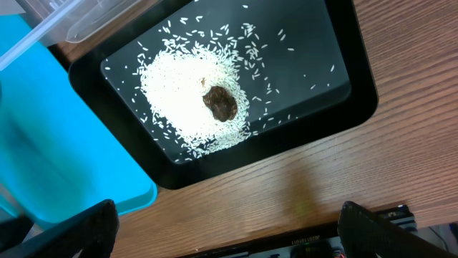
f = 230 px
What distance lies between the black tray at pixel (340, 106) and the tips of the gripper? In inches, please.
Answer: The distance from the fingertips to the black tray at pixel (340, 106) is 8.5 in.
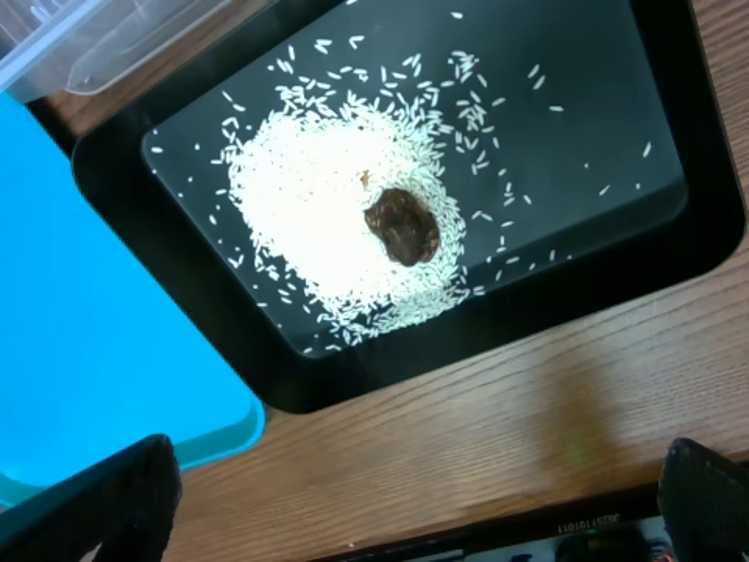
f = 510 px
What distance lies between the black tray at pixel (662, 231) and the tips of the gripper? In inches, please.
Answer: The distance from the fingertips to the black tray at pixel (662, 231) is 8.4 in.
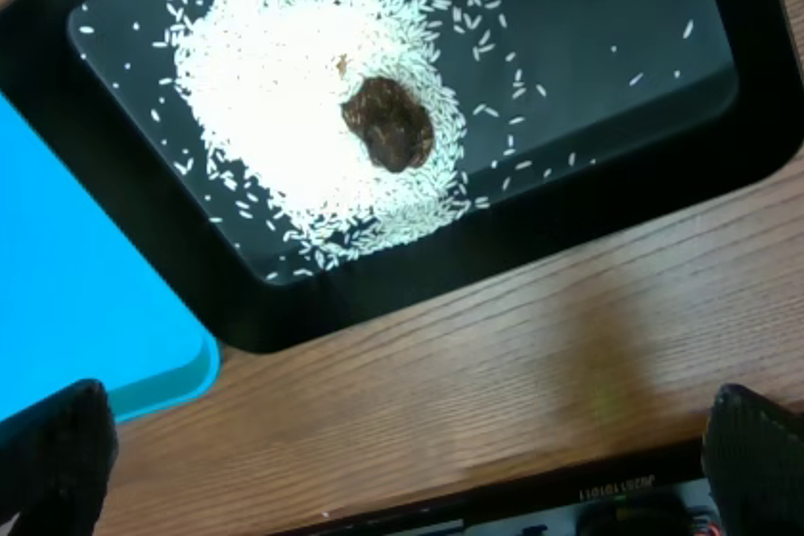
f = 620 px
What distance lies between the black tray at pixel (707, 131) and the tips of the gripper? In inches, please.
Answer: The distance from the fingertips to the black tray at pixel (707, 131) is 8.4 in.
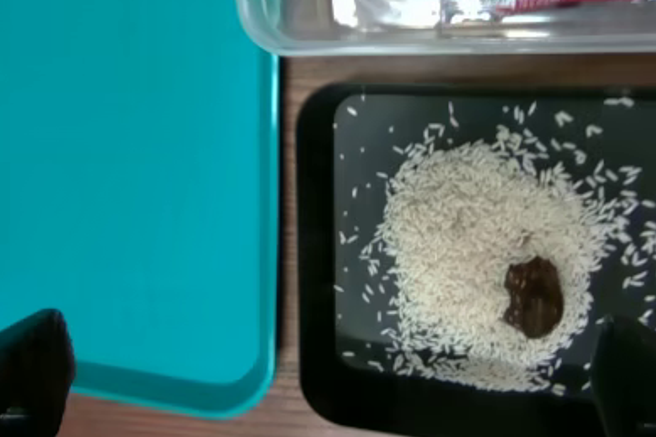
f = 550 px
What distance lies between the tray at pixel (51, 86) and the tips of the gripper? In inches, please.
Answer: The distance from the fingertips to the tray at pixel (51, 86) is 12.5 in.
